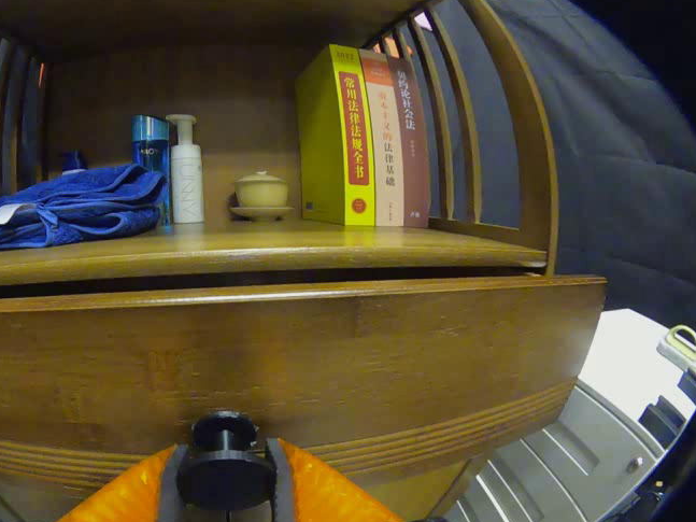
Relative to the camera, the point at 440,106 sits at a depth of 42cm.
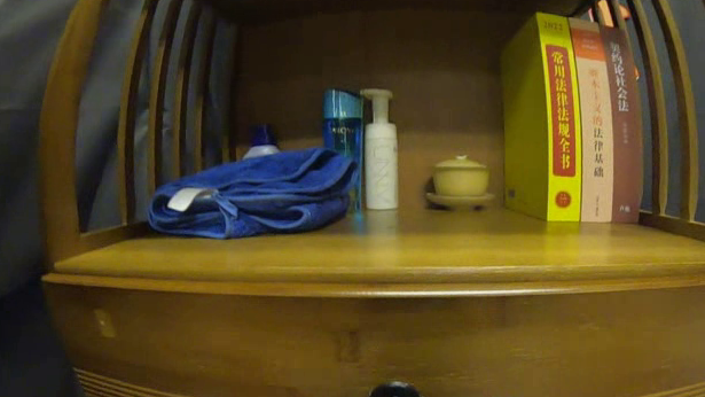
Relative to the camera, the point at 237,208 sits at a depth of 32cm.
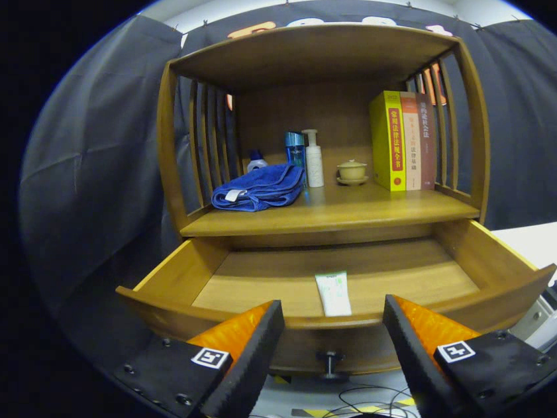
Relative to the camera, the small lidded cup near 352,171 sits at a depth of 58cm.
